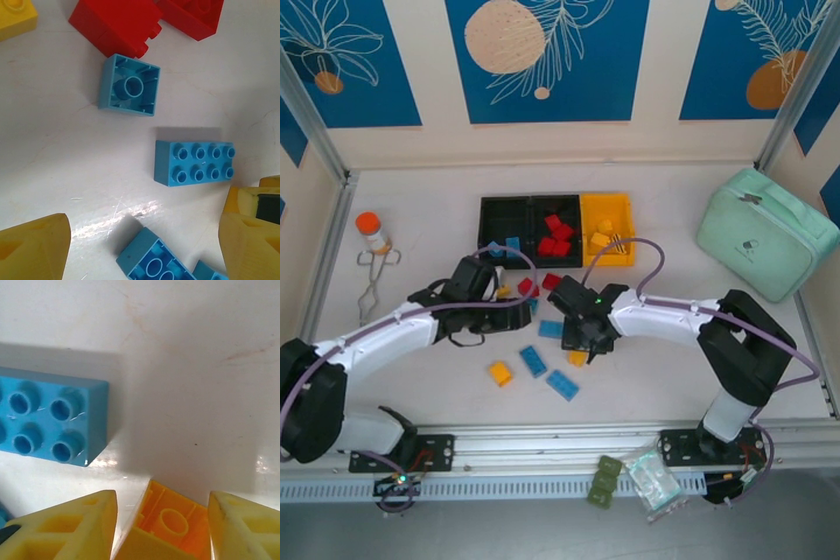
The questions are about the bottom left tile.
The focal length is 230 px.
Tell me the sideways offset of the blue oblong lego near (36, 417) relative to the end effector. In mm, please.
For the fingers to line up with the blue oblong lego near (36, 417), the hand should shift 48 mm left.

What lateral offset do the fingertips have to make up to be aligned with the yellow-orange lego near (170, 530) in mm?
The horizontal offset in the image from the tool tip to the yellow-orange lego near (170, 530) is 2 mm right.

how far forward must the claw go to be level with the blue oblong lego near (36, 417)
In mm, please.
Counting only the direction the gripper points, the blue oblong lego near (36, 417) is ahead of the jaw tips by 8 mm.

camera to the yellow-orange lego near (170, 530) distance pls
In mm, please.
The yellow-orange lego near (170, 530) appears at a camera distance of 80 mm.

